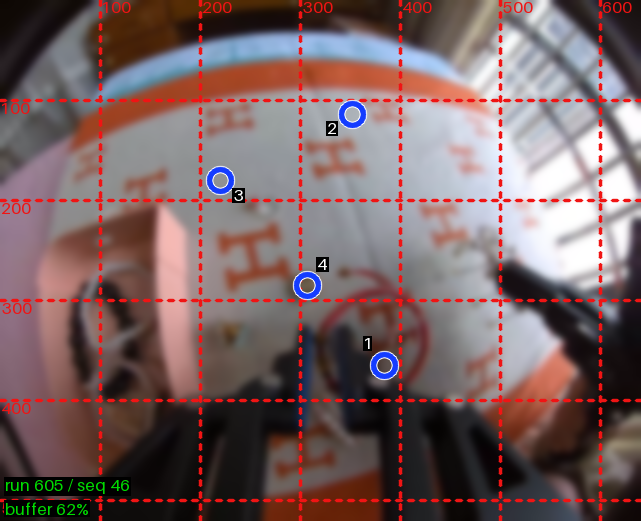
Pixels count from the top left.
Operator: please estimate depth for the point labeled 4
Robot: About 0.171 metres from the camera.
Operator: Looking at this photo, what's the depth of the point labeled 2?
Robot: The camera is 0.221 metres from the point labeled 2.
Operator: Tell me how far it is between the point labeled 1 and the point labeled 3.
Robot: Somewhere around 0.194 metres.
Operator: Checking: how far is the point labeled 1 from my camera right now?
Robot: Around 0.169 metres.
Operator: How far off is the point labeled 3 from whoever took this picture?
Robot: The point labeled 3 sits about 0.181 metres away.
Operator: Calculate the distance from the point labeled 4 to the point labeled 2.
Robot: ~0.187 metres
